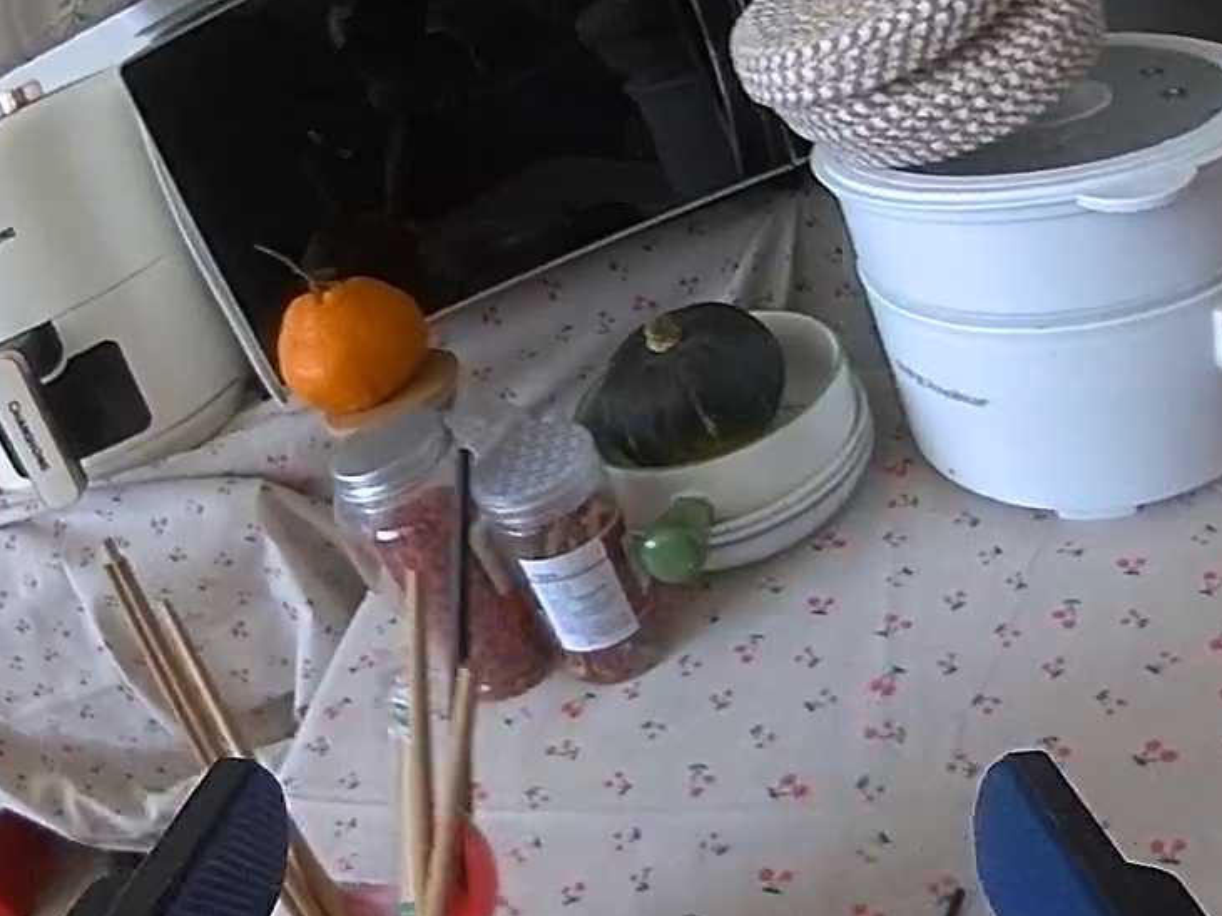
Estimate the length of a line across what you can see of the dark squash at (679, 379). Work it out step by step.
Actual size ≈ 7.9 cm
Edges: (656, 318), (708, 457)
Size in the image = √((708 - 656)² + (457 - 318)²) = 148 px
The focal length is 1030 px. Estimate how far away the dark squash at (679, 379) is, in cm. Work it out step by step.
Distance from the camera = focal length · actual size / size in the image = 1030 · 7.9 / 148 = 55.0 cm
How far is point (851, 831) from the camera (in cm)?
38.2
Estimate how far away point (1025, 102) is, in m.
0.37
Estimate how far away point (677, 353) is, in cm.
52.2
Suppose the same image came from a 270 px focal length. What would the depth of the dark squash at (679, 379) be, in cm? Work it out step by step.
Distance from the camera = focal length · actual size / size in the image = 270 · 7.9 / 148 = 14.4 cm
